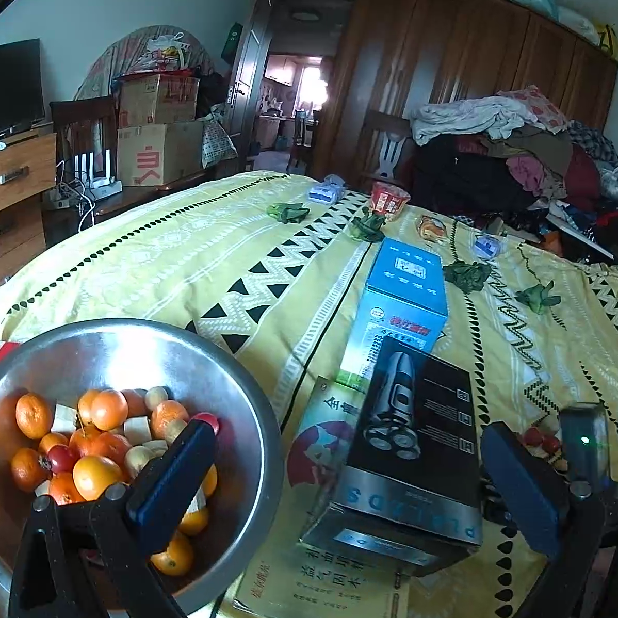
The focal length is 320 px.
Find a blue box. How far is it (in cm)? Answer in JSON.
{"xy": [402, 304], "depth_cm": 28.2}
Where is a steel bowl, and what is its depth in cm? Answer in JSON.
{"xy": [249, 507], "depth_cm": 16.9}
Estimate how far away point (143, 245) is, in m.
0.509
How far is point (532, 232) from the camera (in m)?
1.392
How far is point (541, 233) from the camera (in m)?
1.366
